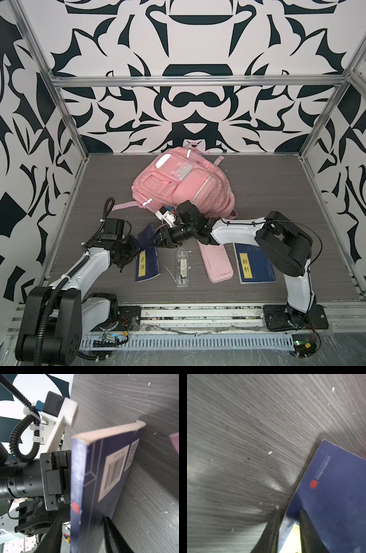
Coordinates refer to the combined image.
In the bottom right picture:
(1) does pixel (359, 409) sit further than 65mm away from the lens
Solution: yes
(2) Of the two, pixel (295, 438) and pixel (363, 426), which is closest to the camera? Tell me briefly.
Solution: Pixel (295, 438), I think.
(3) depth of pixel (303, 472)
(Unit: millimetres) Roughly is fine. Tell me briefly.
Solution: 92mm or so.
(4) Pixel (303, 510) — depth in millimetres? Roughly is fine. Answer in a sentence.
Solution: That's 89mm.
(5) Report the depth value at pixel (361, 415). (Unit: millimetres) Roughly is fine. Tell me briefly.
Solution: Close to 96mm.
